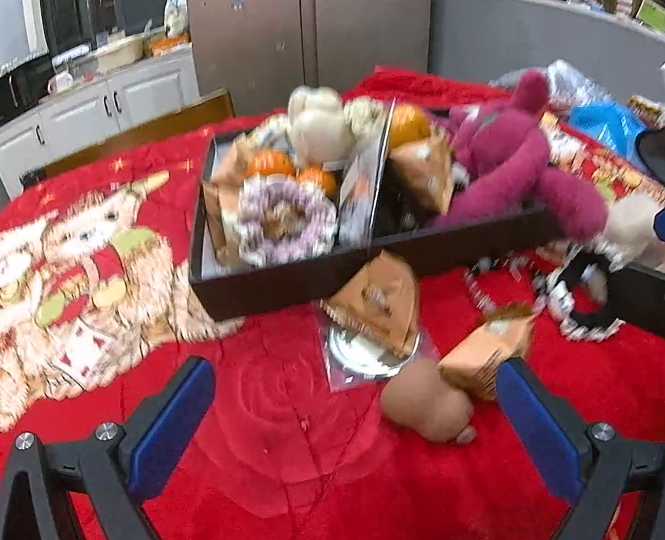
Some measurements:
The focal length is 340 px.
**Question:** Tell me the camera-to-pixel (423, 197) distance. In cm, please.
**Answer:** 21.2 cm.

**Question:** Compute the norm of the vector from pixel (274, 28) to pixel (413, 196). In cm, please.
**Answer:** 110.5 cm.

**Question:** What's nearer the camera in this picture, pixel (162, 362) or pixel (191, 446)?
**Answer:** Pixel (191, 446).

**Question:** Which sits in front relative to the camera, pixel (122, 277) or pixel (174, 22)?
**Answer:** Pixel (122, 277).

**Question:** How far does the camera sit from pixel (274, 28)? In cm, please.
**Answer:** 95.2 cm.

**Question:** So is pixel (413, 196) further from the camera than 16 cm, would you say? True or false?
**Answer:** True.

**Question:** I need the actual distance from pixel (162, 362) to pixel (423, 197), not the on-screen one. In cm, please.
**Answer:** 19.5 cm.

